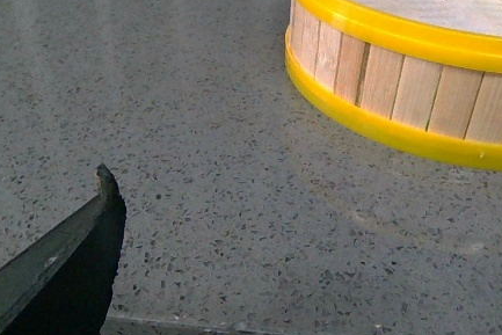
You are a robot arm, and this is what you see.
Query: Along the gripper's forward direction, how far do the fingertips have left to the steamer basket @ (438,93)? Roughly is fine.
Result: 11 cm
Query: Where is the steamer basket @ (438,93) left-right relative to the gripper fingers, and how far? Roughly is fine.
Result: 7 cm right
